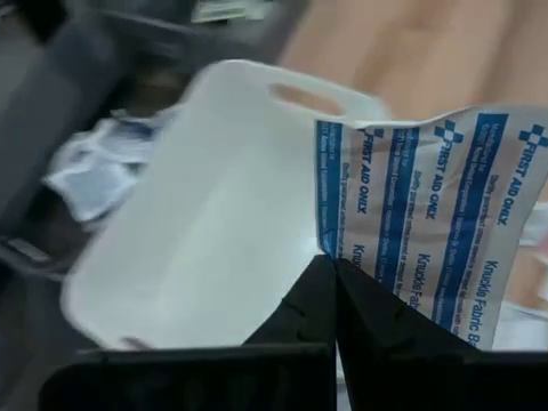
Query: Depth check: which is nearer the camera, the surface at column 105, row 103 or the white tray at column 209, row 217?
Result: the white tray at column 209, row 217
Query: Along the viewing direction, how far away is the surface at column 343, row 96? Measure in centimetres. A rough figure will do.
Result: 23 centimetres
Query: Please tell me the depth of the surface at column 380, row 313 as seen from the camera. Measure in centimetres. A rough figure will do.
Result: 7 centimetres
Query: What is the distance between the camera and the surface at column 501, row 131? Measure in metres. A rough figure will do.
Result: 0.10 metres
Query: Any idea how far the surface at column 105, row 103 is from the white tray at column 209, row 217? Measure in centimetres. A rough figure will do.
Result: 16 centimetres
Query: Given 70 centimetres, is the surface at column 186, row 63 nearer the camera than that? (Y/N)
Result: Y
